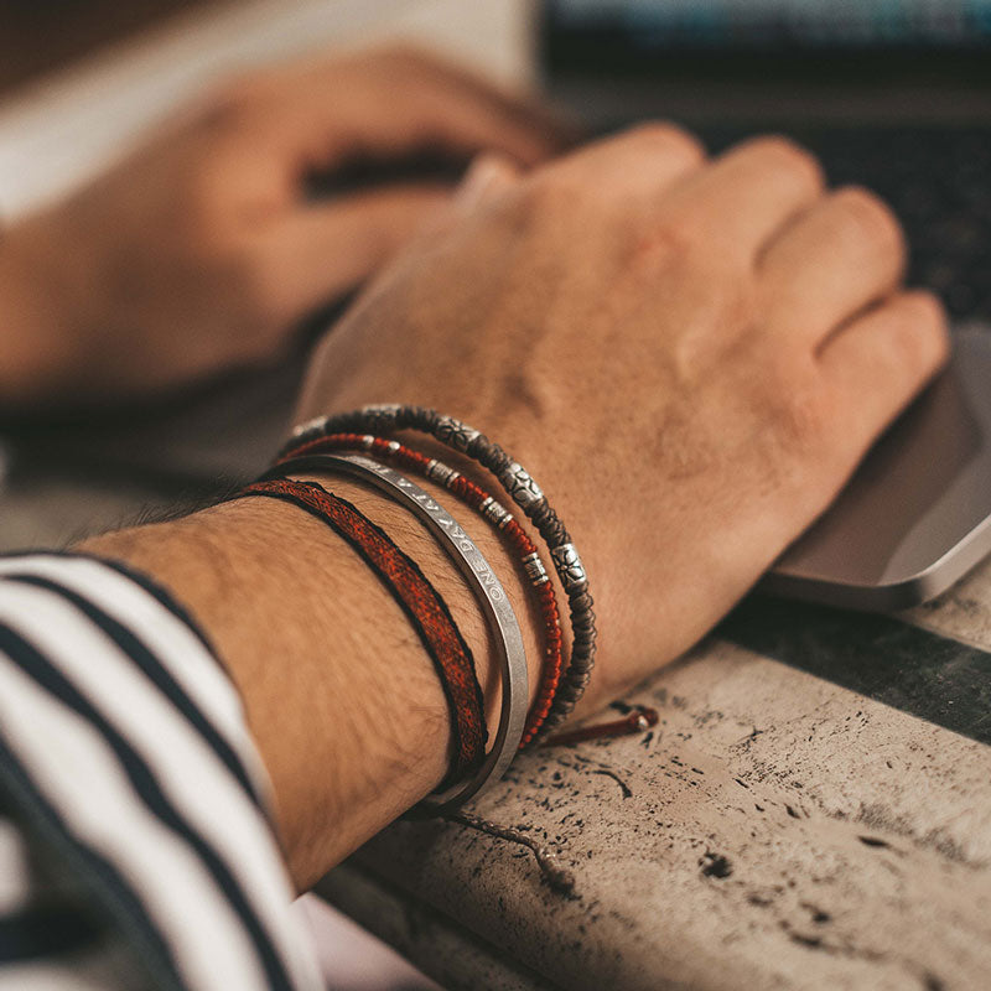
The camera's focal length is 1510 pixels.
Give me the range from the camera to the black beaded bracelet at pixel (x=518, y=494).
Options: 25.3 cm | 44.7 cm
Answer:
25.3 cm
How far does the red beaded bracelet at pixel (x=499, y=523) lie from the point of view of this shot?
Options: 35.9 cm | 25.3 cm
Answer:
25.3 cm
